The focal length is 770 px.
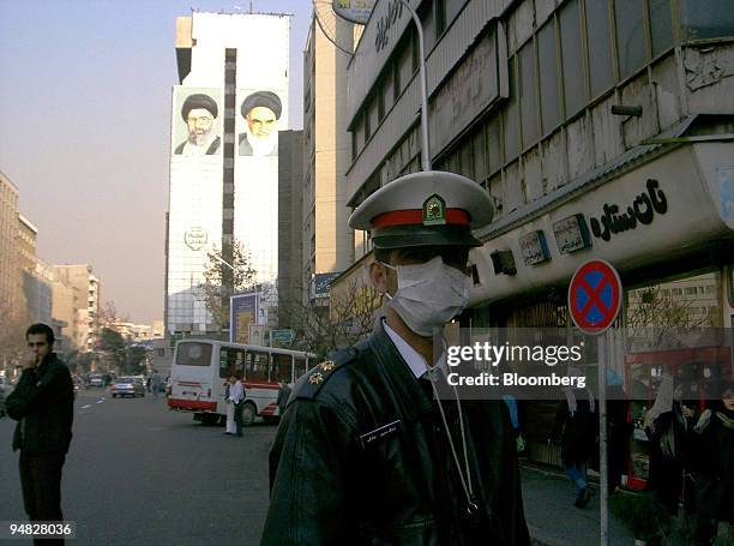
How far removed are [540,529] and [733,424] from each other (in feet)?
8.42

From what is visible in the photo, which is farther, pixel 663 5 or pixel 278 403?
pixel 278 403

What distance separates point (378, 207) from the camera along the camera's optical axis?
2.15 m

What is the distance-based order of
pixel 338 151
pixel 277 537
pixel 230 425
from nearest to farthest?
pixel 277 537
pixel 230 425
pixel 338 151

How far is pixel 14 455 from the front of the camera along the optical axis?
1625 centimetres

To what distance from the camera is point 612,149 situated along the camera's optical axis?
37.7ft

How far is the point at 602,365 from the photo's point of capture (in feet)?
25.1

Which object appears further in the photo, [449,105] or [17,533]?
[449,105]

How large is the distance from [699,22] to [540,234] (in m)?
4.99

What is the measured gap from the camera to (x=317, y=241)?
50.5m

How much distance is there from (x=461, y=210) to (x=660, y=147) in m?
8.21

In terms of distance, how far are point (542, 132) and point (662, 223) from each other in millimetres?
4627

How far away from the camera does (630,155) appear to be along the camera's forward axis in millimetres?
10523

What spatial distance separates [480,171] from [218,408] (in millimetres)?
17146

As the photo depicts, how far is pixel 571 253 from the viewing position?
1295 centimetres

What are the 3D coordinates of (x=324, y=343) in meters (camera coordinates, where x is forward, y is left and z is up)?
(20.05, 1.11, -1.84)

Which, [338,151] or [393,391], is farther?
[338,151]

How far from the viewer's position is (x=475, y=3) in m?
17.2

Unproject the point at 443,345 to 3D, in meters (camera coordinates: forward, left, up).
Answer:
(2.23, -0.22, -0.21)

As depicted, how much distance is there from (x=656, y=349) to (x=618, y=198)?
2199 mm

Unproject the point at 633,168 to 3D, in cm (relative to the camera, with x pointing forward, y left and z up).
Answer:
(1034, -357, 140)

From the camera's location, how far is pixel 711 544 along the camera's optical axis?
21.9 feet

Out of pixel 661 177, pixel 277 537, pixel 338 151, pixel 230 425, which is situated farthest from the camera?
pixel 338 151
